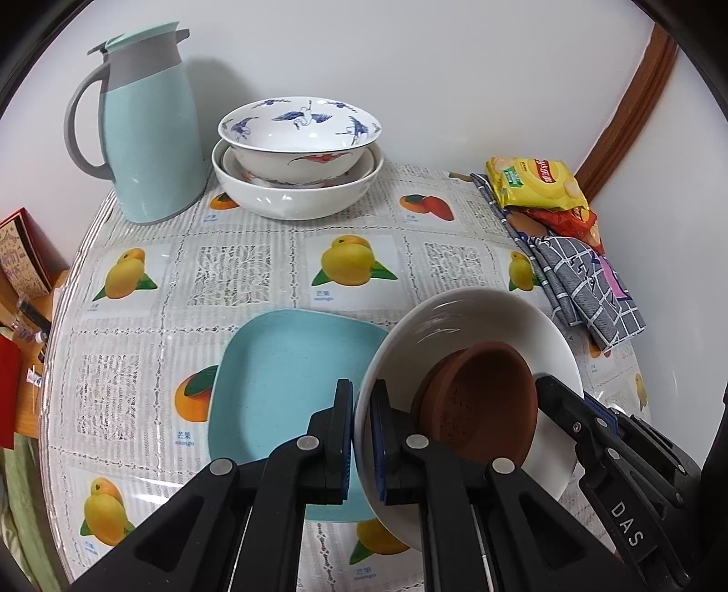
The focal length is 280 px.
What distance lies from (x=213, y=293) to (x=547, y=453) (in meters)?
0.281

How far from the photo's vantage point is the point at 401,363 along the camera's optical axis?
0.380ft

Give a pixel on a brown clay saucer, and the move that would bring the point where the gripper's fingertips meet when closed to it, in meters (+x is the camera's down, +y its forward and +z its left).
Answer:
[482,401], offset (0.008, -0.002, -0.063)

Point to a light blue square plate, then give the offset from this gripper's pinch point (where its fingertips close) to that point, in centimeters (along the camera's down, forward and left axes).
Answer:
[291,364], offset (0.1, 7.3, 5.0)

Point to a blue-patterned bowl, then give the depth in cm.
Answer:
(300, 132), 31.3 cm

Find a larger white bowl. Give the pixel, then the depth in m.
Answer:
(296, 191), 0.226 m

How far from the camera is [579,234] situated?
38.8 centimetres

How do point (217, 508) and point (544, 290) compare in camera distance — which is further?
point (544, 290)

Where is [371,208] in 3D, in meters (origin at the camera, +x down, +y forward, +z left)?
(-0.136, 0.333, -0.016)

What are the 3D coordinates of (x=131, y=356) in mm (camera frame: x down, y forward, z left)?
(35, 184, 201)

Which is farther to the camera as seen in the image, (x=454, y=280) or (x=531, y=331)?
(x=454, y=280)

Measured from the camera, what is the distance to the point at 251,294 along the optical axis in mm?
239

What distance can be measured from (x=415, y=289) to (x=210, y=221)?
0.241 m

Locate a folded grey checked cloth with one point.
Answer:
(587, 287)

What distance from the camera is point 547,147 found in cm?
41.7

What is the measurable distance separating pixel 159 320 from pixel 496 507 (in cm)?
26.9

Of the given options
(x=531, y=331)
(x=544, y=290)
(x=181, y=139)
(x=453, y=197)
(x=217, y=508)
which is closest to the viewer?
(x=217, y=508)

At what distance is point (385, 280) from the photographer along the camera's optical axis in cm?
27.8

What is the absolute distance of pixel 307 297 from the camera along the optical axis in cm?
24.7

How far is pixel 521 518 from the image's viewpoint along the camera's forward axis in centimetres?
4.5

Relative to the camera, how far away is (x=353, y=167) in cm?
28.2

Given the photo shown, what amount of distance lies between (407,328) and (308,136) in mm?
336

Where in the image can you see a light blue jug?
[146,128]
